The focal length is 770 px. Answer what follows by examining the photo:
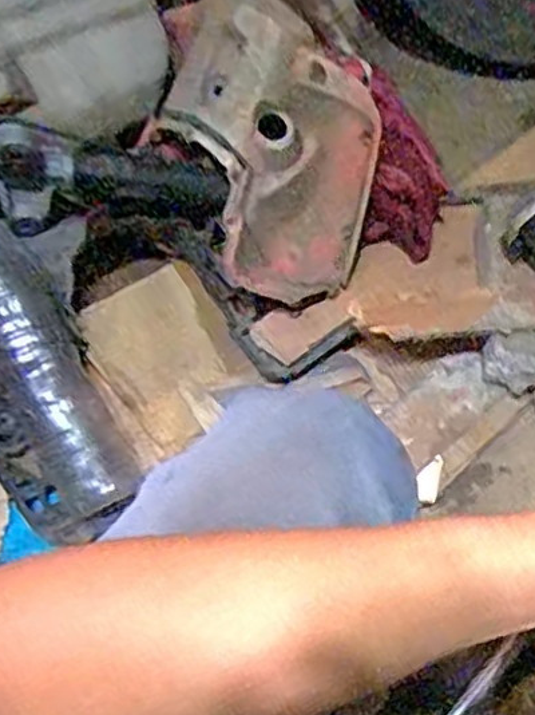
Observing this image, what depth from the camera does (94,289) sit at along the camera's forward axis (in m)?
0.977

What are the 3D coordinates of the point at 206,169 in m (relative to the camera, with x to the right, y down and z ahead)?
(-0.065, -0.217, 1.005)

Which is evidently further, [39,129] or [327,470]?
[39,129]

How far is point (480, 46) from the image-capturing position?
1.352 meters

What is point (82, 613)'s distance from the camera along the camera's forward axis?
270 millimetres

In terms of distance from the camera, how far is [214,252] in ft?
3.253

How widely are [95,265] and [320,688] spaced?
0.765 meters

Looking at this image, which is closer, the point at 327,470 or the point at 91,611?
the point at 91,611

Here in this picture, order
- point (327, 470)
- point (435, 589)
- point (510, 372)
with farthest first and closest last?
1. point (510, 372)
2. point (327, 470)
3. point (435, 589)

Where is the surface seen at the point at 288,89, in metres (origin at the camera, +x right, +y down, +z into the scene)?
(0.032, -0.300, 0.962)

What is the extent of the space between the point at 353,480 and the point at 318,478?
0.054 ft

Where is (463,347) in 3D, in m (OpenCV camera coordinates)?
(0.244, -0.010, 0.943)

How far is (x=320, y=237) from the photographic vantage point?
99.7cm

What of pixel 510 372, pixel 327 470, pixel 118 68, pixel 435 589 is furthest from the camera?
pixel 118 68

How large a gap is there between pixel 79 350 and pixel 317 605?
66.3 centimetres

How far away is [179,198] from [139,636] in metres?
0.787

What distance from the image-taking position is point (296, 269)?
3.280 ft

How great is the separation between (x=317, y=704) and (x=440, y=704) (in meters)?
0.532

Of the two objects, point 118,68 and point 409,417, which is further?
point 118,68

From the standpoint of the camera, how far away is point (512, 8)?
131.3 cm

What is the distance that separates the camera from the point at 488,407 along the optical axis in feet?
3.012

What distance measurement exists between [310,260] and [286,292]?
0.050 m

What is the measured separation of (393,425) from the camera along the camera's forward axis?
0.925 meters
